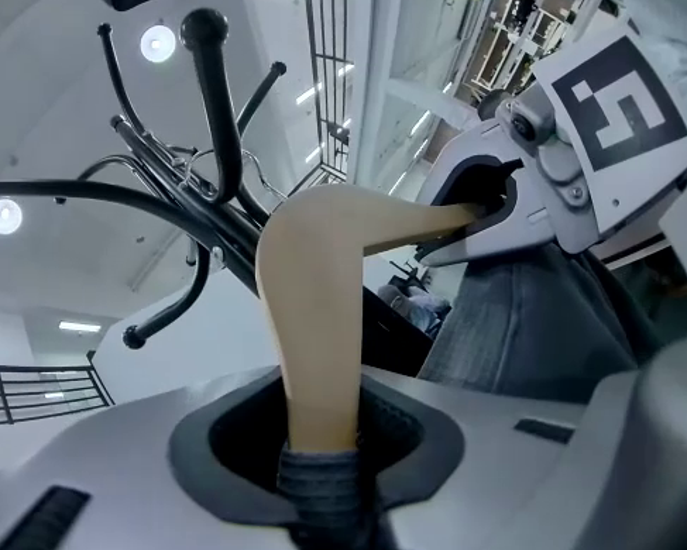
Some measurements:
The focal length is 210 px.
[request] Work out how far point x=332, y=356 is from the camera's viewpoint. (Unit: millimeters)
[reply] 92mm.
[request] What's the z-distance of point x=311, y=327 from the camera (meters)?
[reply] 0.094m.
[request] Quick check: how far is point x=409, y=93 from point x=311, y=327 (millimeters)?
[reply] 3267mm.
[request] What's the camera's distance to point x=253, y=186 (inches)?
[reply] 201.5in.
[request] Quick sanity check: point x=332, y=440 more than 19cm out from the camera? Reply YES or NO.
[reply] NO.
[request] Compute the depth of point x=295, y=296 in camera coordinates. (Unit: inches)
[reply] 3.7in.
